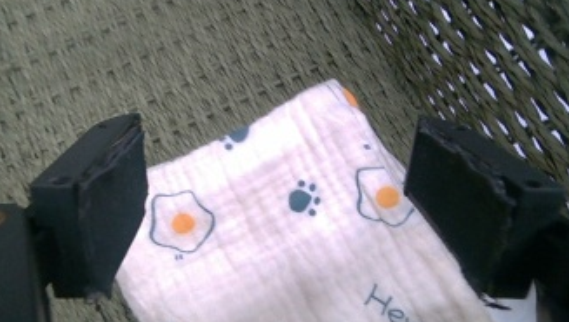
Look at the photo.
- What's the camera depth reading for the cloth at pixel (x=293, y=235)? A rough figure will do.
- roughly 17 cm
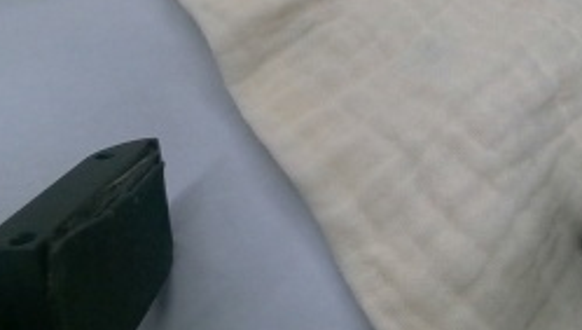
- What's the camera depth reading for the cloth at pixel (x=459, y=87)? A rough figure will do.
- roughly 10 cm
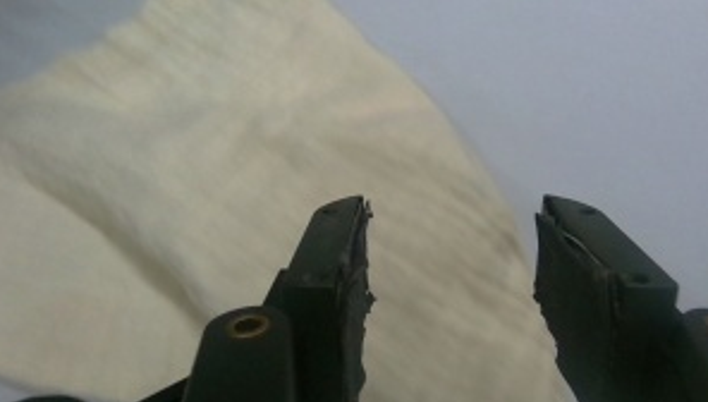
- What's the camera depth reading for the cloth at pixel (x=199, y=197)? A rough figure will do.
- roughly 22 cm
